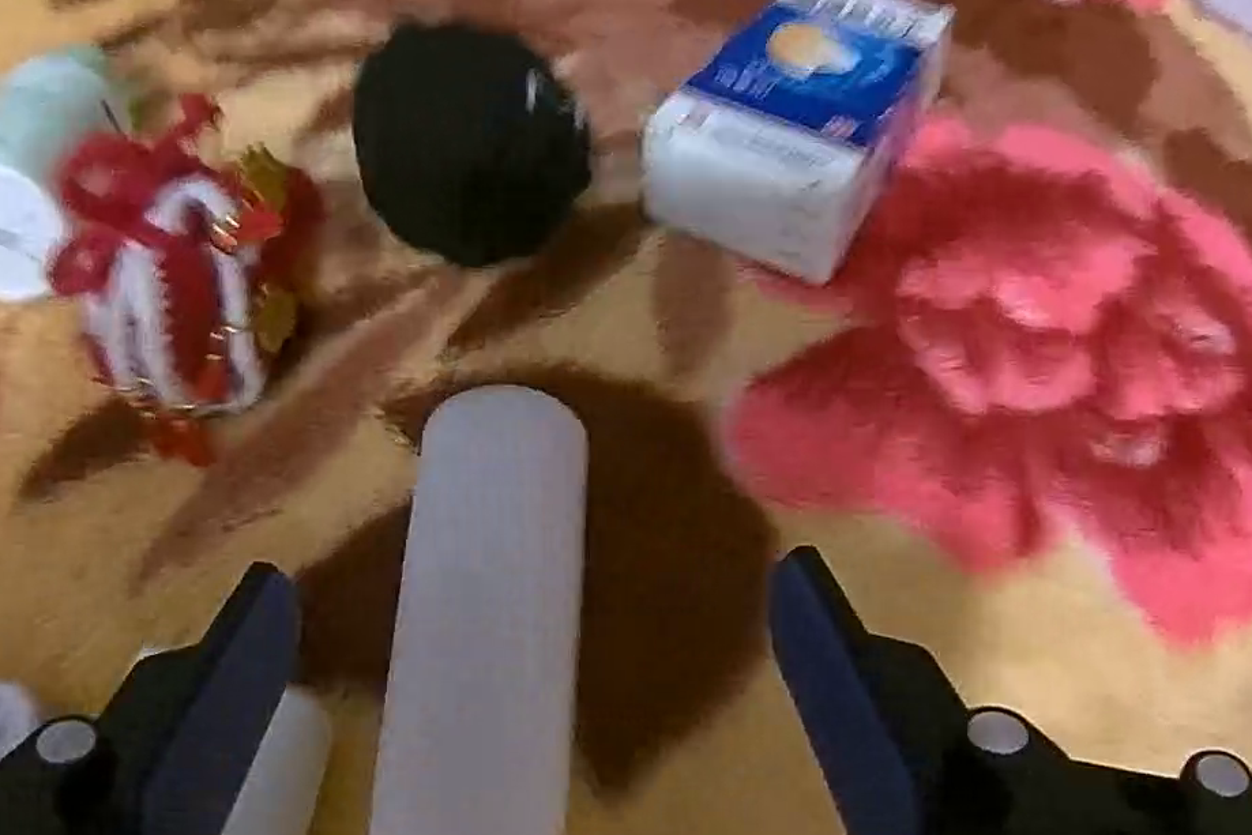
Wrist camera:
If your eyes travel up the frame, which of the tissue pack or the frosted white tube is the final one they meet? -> The tissue pack
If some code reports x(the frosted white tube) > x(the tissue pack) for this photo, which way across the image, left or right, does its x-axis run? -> Left
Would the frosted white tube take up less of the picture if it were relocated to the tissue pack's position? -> Yes
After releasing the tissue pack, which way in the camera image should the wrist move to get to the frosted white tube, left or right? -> Left
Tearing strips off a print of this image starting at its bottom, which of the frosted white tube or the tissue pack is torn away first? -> The frosted white tube
